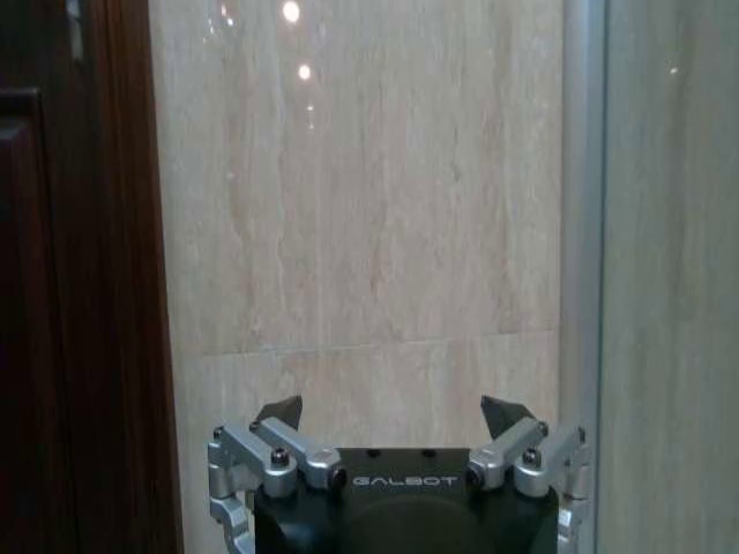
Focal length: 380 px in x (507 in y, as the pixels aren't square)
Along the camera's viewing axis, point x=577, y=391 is 19.5 inches out.
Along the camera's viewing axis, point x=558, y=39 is 19.5 inches out.
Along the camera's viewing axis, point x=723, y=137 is 21.0 inches out.
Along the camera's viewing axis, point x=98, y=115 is 16.3 inches out.
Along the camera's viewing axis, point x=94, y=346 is 21.3 inches out.
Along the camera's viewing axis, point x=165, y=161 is 17.4 inches out.
